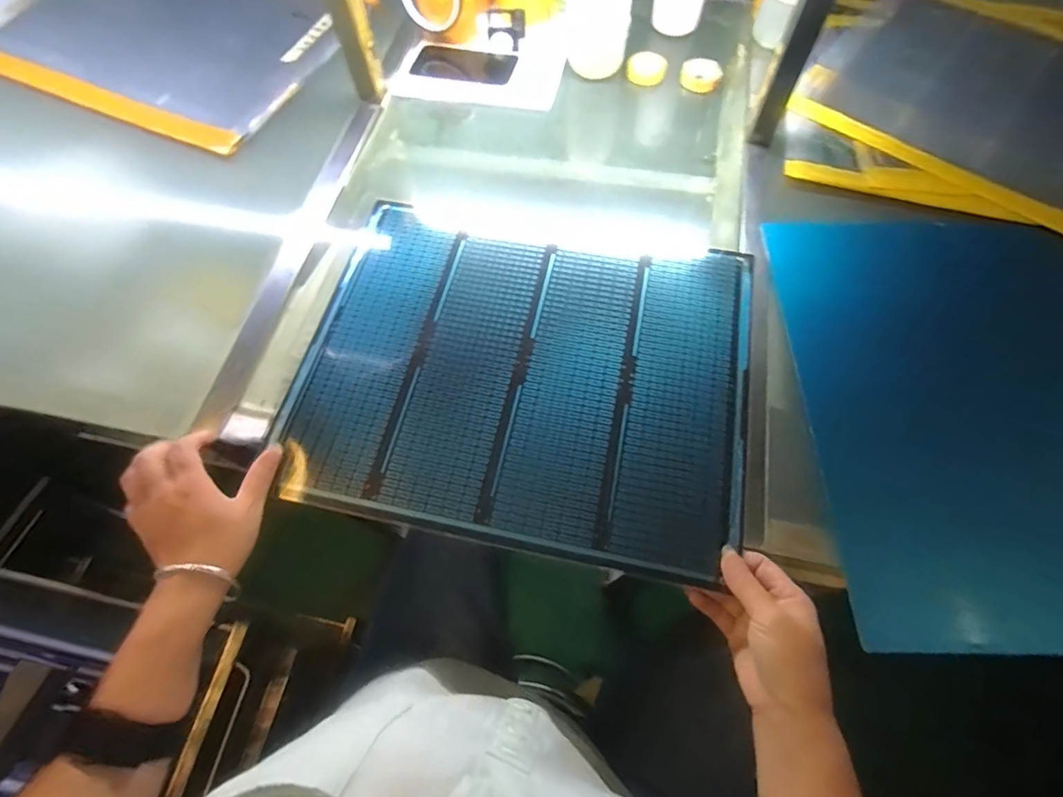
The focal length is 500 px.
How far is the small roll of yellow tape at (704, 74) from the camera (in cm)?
66.4
